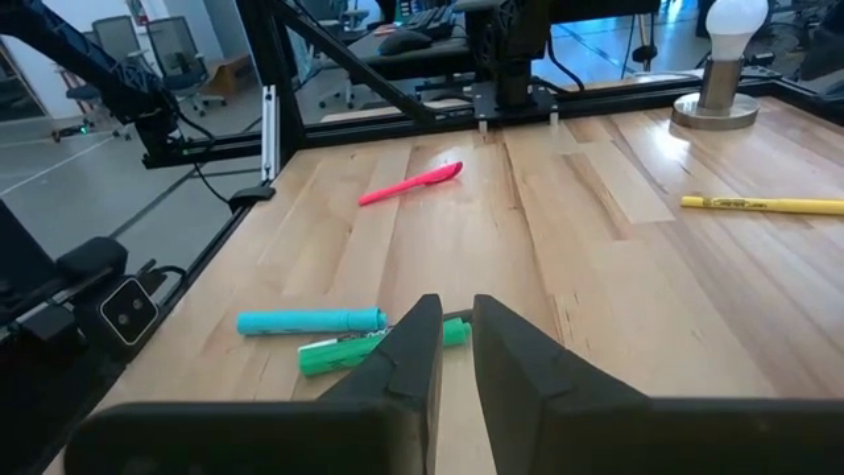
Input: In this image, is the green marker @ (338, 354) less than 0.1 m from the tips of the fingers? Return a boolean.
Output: false
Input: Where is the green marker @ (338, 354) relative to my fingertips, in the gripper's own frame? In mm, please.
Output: 67 mm to the left, then 122 mm down, then 154 mm forward
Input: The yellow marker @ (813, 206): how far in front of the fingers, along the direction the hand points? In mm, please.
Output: around 259 mm
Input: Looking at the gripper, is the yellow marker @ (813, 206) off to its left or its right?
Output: right
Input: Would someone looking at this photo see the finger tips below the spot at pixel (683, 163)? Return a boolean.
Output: true
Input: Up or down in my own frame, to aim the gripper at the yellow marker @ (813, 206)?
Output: down
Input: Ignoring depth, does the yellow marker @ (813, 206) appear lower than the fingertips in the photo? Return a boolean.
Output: false
